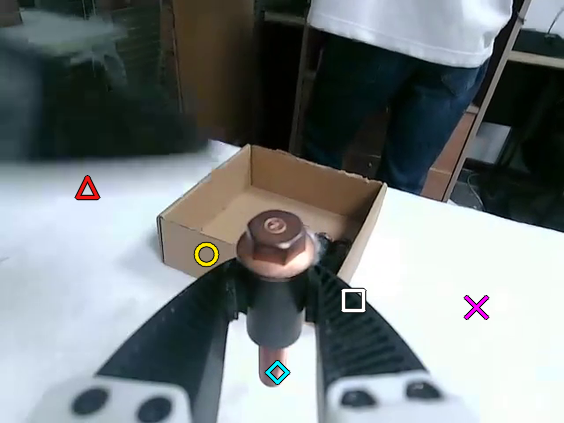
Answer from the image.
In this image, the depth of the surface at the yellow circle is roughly 309 mm.
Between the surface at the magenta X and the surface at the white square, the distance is 281 mm.
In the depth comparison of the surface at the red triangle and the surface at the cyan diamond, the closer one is the surface at the cyan diamond.
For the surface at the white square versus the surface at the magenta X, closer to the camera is the surface at the white square.
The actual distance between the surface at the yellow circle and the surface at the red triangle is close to 208 mm.
